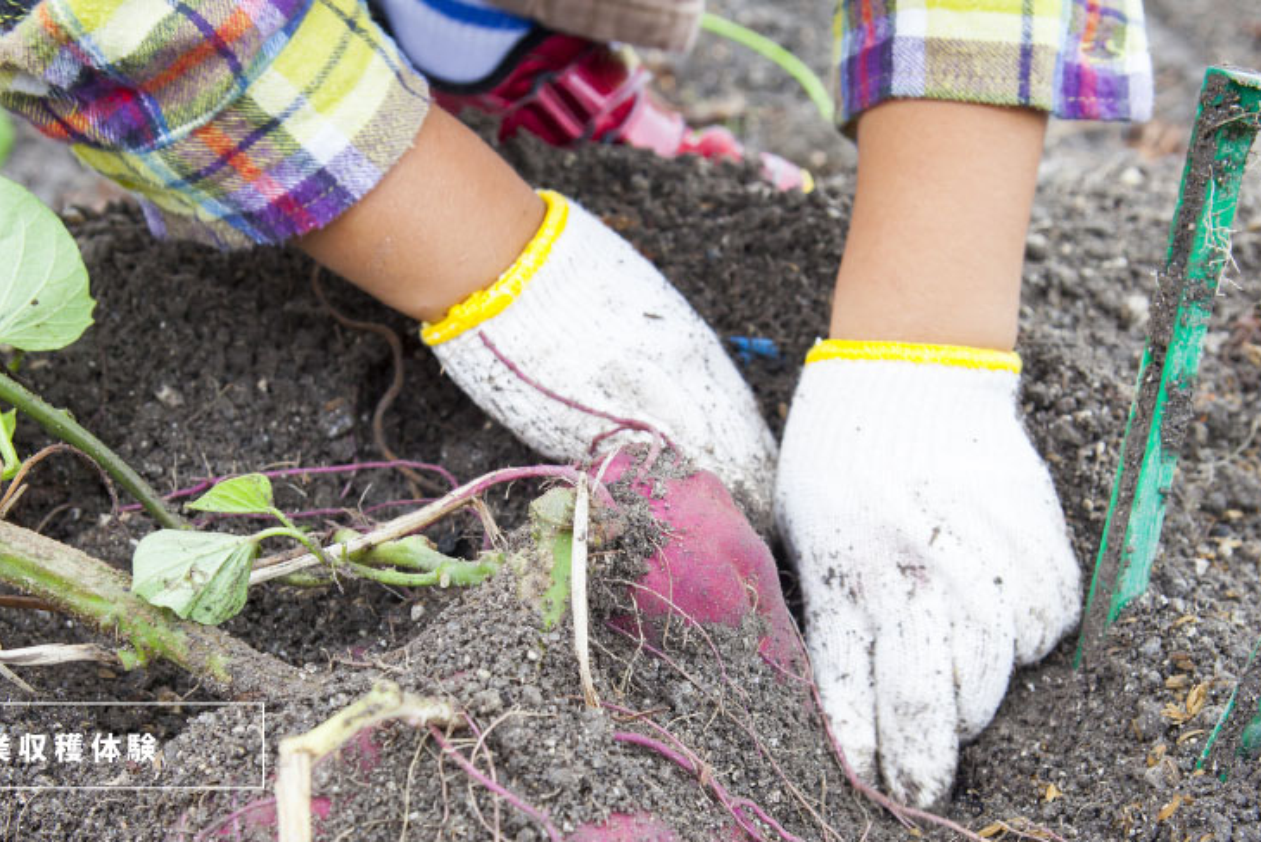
Farther one, the red footwear at <605, 108> or the purple-skinned sweet potato at <707, 559>?
A) the red footwear B) the purple-skinned sweet potato
A)
How far back from the lens is the yellow ribbed glove cuff at <916, 355>?
A) 43.1 centimetres B) 30.6 centimetres C) 21.7 centimetres
A)
How much distance lies between the yellow ribbed glove cuff at <916, 355> and the purple-skinned sweet potato at <707, 559>, point to point?
A) 8.8 centimetres B) 4.2 centimetres
A)
From this vantage point, how far off is the surface at <923, 52>?
A) 21.3 centimetres B) 186.0 centimetres C) 43.9 centimetres D) 90.3 centimetres
C)
Can you tell me which is farther away, the surface at <101, 109> or the surface at <154, 318>?
A) the surface at <154, 318> B) the surface at <101, 109>
A)
Give an estimate of the distance between the red footwear at <605, 108> and the white cotton glove at <919, 547>.
A) 9.9 centimetres B) 16.5 centimetres C) 27.6 centimetres
C)
Along the viewing direction, how far away is the white cotton glove at <919, 547>?
A) 42.1 centimetres B) 185.2 centimetres C) 88.3 centimetres D) 20.1 centimetres
A)
